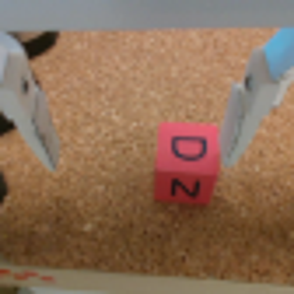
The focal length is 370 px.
> What's the pink block at (187, 166)'s width, in cm? Just the number.
3.4
> How far into the scene is the pink block at (187, 166), counting from the camera, in cm? Just the number.
19.8
